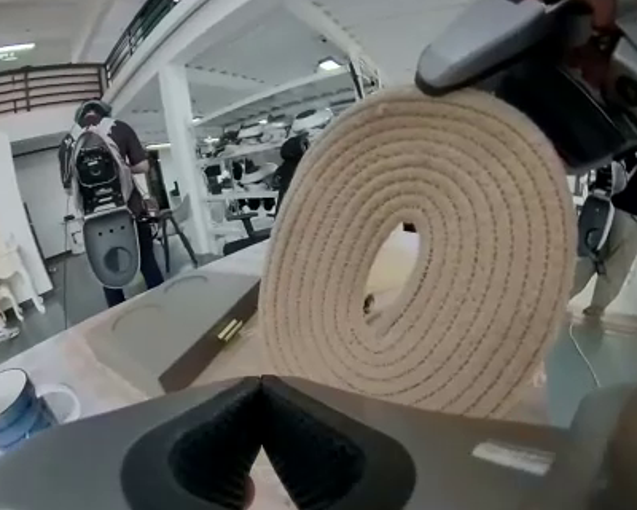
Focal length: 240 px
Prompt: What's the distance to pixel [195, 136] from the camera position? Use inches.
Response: It's about 90.2 in away.

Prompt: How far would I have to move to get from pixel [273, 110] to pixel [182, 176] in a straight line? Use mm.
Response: Close to 1254 mm.

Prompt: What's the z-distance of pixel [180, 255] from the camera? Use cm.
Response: It's roughly 272.2 cm from the lens.

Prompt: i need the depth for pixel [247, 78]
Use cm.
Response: 344.6 cm.

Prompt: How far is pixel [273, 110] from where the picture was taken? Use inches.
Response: Its depth is about 90.9 in.

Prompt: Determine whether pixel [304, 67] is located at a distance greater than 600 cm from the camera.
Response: No.

